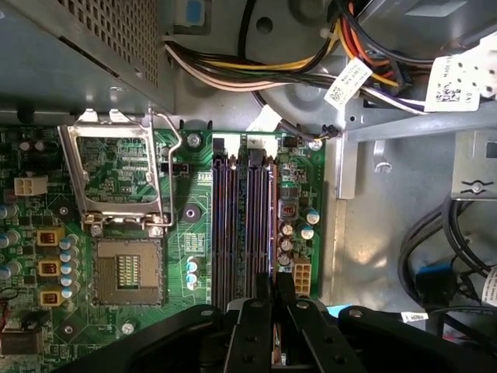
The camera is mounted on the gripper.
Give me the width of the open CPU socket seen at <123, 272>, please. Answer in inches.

1.6 inches.

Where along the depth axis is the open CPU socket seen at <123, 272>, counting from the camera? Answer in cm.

18.6 centimetres.

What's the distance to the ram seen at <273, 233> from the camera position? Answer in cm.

17.7 centimetres.

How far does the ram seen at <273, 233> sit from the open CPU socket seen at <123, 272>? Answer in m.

0.094 metres.

